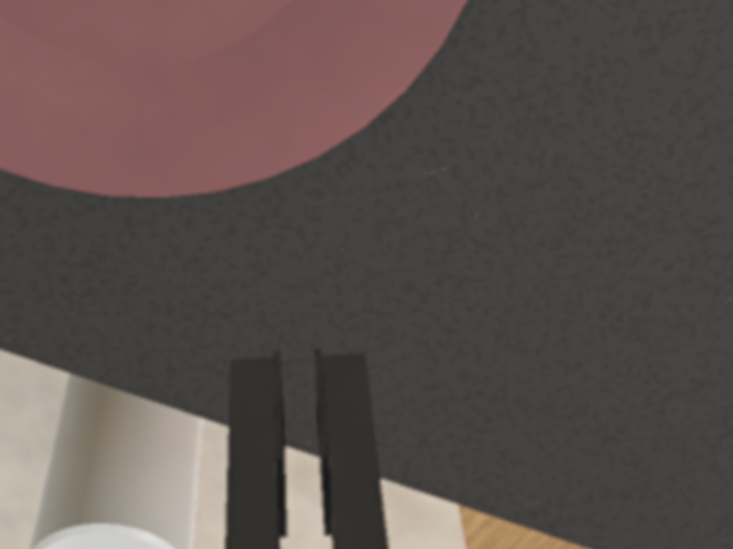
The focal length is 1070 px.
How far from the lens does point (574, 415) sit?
55.6 centimetres

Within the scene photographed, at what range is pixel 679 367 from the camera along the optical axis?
0.539 meters

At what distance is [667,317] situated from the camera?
0.517m

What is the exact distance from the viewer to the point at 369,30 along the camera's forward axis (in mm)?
399

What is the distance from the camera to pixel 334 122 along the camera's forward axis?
420mm

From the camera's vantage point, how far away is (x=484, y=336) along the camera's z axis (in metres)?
0.517

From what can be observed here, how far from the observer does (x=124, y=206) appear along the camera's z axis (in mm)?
456

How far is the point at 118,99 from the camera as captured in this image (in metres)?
0.413
